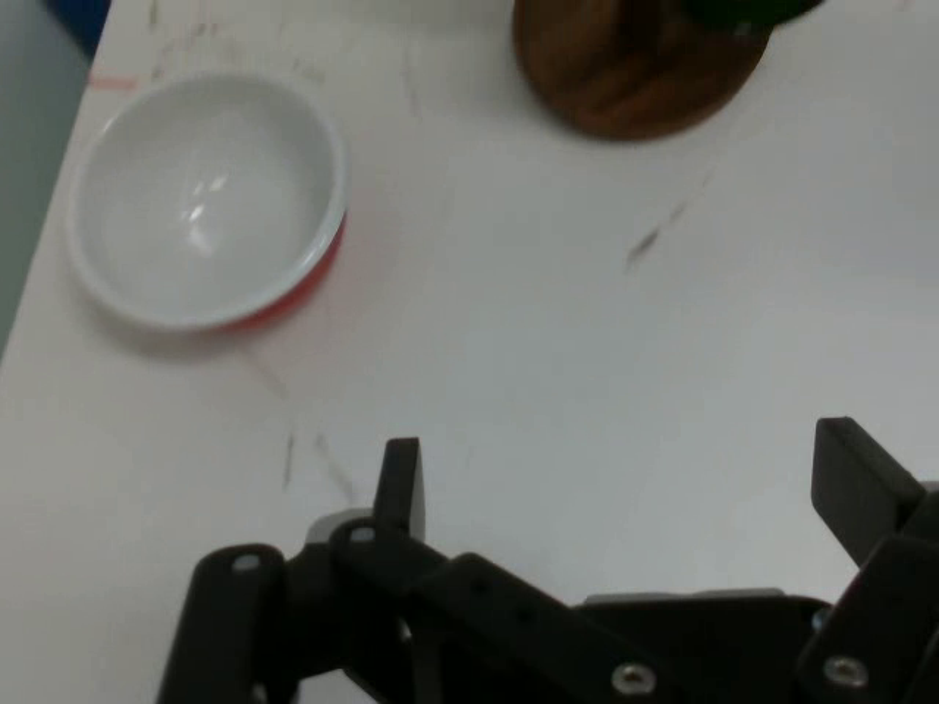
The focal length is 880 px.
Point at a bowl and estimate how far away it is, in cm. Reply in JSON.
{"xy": [207, 197], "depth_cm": 49.8}
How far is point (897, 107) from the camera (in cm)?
48.0
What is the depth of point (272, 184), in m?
0.50
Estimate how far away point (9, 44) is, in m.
0.60
